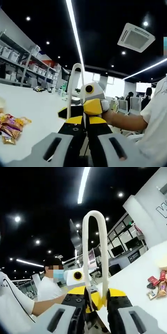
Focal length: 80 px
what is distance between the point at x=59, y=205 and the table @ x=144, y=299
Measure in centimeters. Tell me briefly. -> Straight-line distance, the point at x=59, y=205 to the table @ x=144, y=299: 264cm.
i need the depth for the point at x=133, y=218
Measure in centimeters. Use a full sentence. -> From the look of it, the point at x=133, y=218 is 221cm from the camera.
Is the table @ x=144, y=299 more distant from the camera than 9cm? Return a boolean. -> True
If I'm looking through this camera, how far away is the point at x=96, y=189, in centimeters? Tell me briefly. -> The camera is separated from the point at x=96, y=189 by 182cm.
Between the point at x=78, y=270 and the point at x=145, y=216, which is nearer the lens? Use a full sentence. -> Weighing the point at x=145, y=216 against the point at x=78, y=270 for camera distance, the nearer is the point at x=78, y=270.
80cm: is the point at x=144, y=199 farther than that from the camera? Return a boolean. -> True
